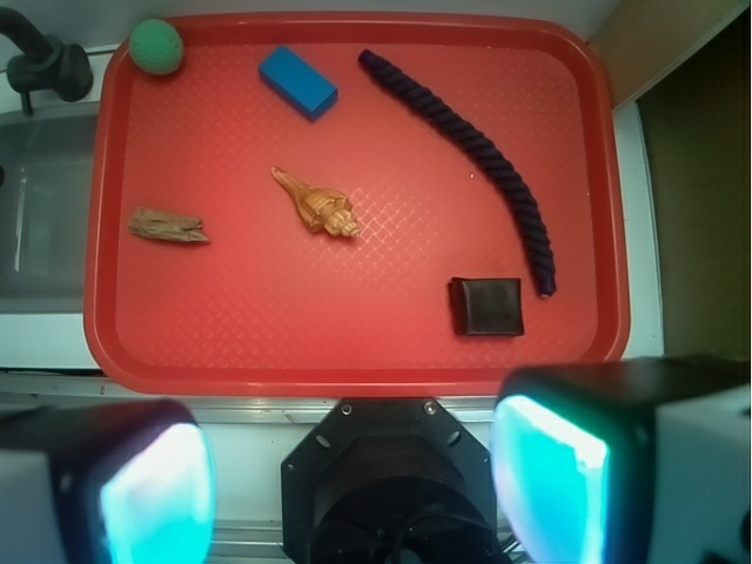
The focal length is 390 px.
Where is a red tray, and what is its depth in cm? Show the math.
Location: (354, 341)
Endpoints: (91, 205), (619, 205)
Size in pixels = 619 - 91 = 528 px
Real size ~ 40.7 cm
Distance from the camera = focal length * real size / size in pixels = 390 * 40.7 / 528 = 30.1 cm
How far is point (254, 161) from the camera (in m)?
0.299
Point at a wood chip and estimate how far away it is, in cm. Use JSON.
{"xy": [168, 227], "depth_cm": 27.8}
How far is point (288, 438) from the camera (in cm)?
28.5
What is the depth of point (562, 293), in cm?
29.7
